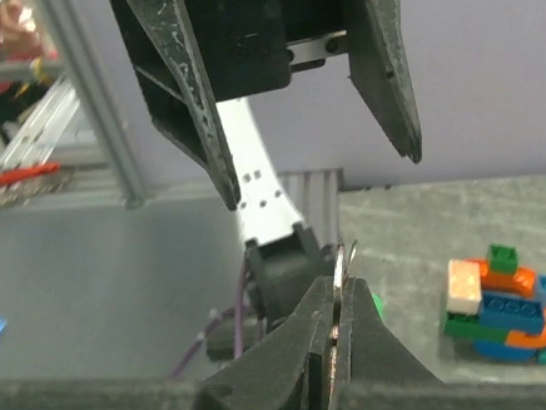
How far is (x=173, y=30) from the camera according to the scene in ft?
0.577

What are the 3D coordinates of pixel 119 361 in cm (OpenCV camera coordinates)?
(-16.5, 17.2, 62.3)

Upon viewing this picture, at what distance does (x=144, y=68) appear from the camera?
0.684 ft

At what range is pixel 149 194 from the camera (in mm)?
841

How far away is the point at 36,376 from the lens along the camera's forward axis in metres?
0.629

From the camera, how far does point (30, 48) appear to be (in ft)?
4.172

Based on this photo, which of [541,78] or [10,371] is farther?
[541,78]

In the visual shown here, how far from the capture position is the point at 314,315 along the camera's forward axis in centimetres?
11.0

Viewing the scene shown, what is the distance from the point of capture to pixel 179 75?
0.569 feet

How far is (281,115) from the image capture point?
30.53 inches

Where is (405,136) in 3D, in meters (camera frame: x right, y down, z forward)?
(0.044, -0.023, 0.176)

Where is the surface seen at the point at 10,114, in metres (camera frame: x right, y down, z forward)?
(-0.558, -0.193, 1.281)

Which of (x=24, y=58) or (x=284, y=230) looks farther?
(x=24, y=58)

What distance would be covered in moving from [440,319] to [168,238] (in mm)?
381

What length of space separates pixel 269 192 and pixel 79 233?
15.32 inches

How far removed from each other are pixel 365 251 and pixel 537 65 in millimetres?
337

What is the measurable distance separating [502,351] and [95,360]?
0.439 m

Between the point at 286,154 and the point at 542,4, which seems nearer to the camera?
the point at 542,4

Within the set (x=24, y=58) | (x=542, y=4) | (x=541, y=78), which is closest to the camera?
(x=542, y=4)

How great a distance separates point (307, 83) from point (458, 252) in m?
0.301

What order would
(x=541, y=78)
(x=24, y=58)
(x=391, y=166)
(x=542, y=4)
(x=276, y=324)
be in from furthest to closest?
(x=24, y=58) > (x=391, y=166) > (x=541, y=78) > (x=542, y=4) > (x=276, y=324)

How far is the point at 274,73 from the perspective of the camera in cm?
23.3

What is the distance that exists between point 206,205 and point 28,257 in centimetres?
24.1
